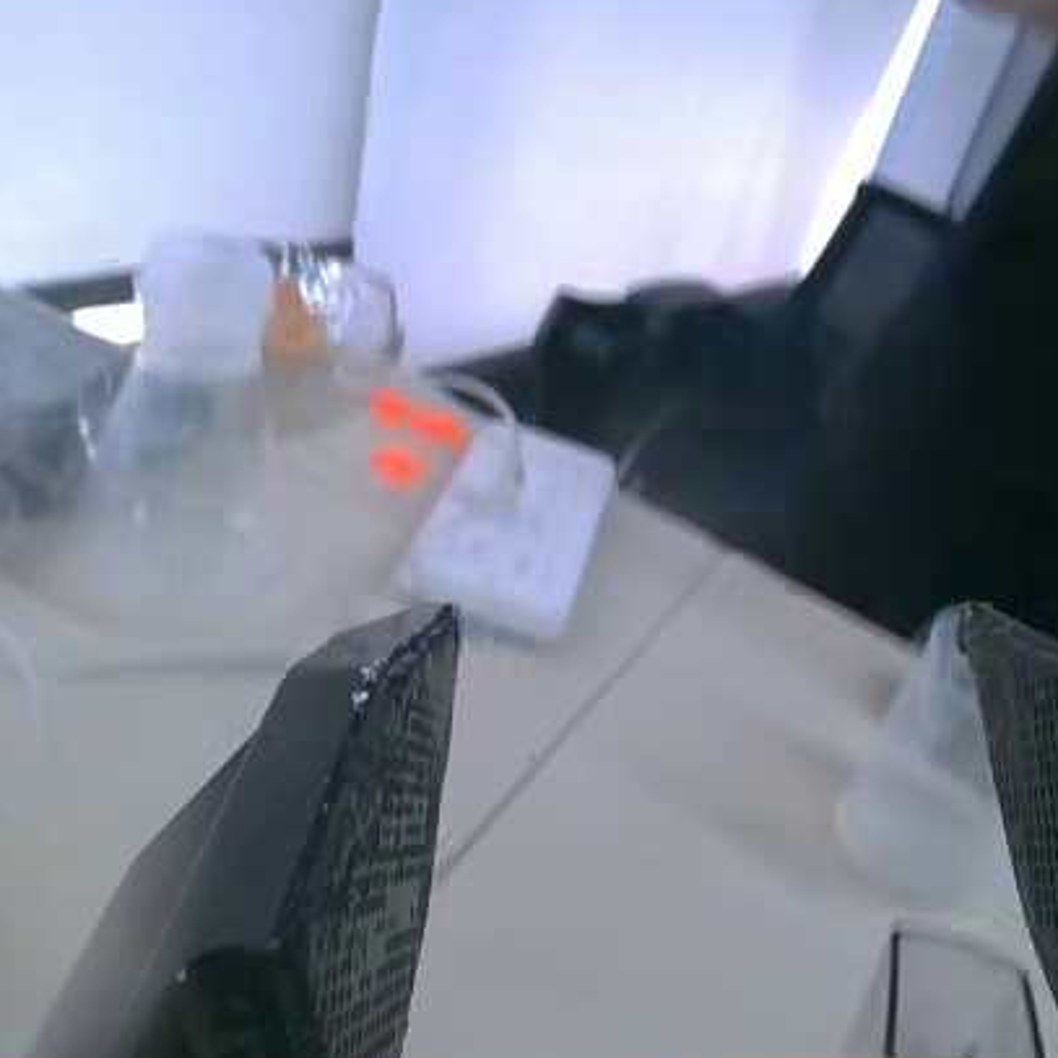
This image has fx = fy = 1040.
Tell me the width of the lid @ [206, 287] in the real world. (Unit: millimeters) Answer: About 52 mm
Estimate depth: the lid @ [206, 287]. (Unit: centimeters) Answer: About 43.6 cm
